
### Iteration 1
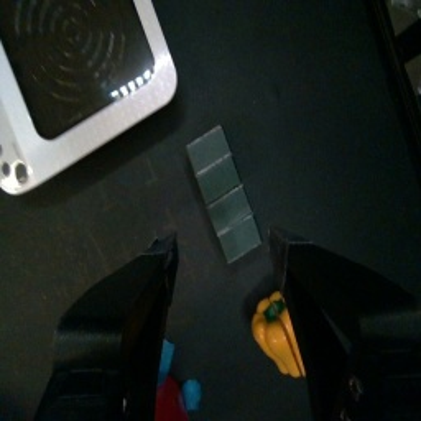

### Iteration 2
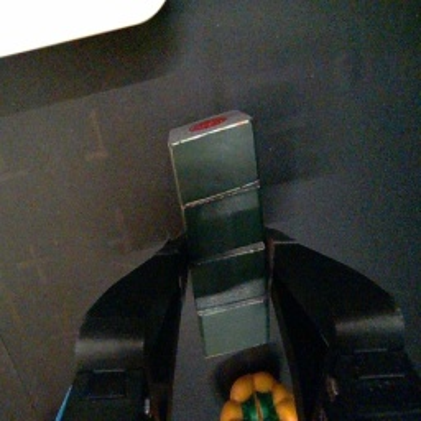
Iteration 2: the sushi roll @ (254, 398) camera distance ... 17.3 centimeters
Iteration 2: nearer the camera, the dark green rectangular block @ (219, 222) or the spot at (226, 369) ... The dark green rectangular block @ (219, 222)
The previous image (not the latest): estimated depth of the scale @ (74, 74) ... 22.6 centimeters
